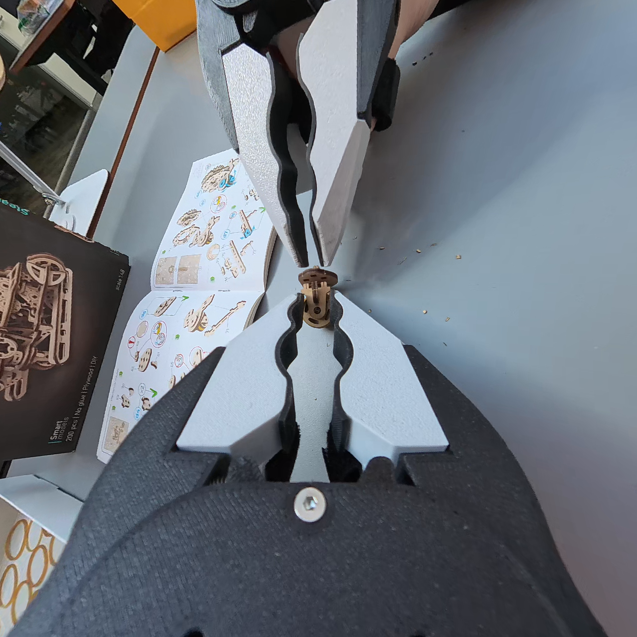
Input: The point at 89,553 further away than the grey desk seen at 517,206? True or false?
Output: false
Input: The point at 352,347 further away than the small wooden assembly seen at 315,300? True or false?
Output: false
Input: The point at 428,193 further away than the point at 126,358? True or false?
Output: false
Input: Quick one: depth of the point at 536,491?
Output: roughly 0.104m
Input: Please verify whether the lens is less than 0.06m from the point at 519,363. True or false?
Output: false
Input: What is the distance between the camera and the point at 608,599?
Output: roughly 0.089m
